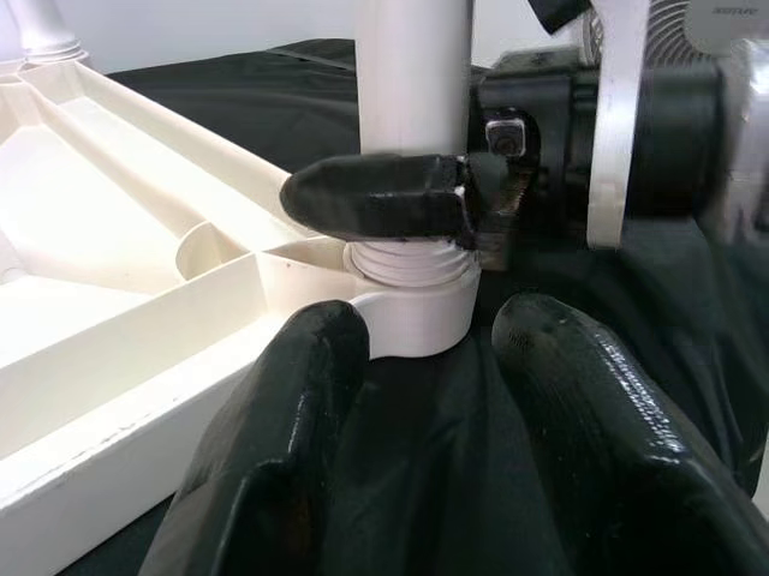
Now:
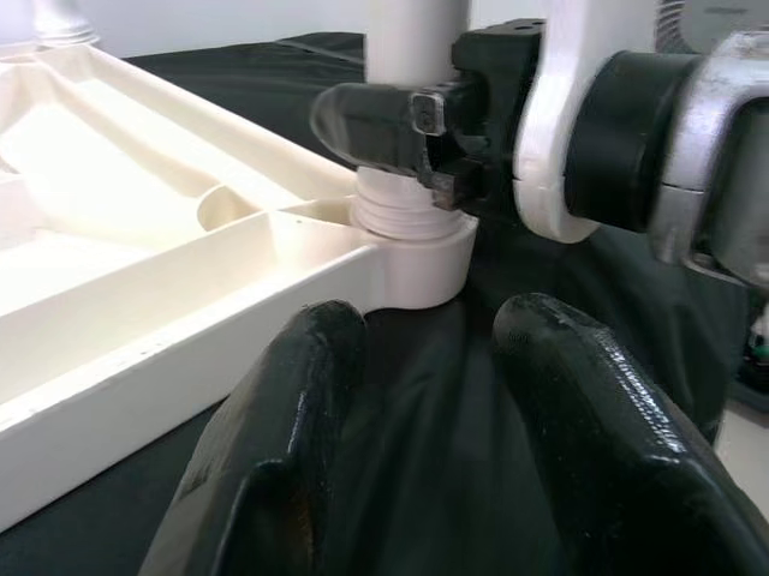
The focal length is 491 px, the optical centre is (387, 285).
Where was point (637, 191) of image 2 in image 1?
moved
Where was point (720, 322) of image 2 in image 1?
[766, 353]
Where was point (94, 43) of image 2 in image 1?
[82, 60]
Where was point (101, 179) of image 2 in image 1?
[85, 208]
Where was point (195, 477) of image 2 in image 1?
on the gripper
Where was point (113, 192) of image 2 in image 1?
[97, 222]
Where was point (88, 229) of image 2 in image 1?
[68, 266]
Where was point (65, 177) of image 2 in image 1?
[47, 206]
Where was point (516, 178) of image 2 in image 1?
moved
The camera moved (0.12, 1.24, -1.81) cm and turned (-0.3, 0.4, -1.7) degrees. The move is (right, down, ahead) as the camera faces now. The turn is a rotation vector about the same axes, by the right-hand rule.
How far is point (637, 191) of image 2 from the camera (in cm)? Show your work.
Same point in image 1: it moved, so can't triangulate
Depth by eye ≈ 10.8 cm
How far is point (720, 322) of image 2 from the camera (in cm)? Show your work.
Same point in image 1: (766, 353)
Lens distortion: small
Without the rotation = (766, 353) rotated by (0.3, -0.4, 1.7) degrees = (758, 361)
Shift in y = 361 − 322 = 39 px
Pixels from centre = 361 − 285 = 76 px
Depth = (focal length × move down − pixels from centre × move ahead) / shift = (491 × 1.24 − 76 × (-1.81)) / 39 = (608.84 − (-137.56)) / 39 = 746.4 / 39 = 19.1 cm
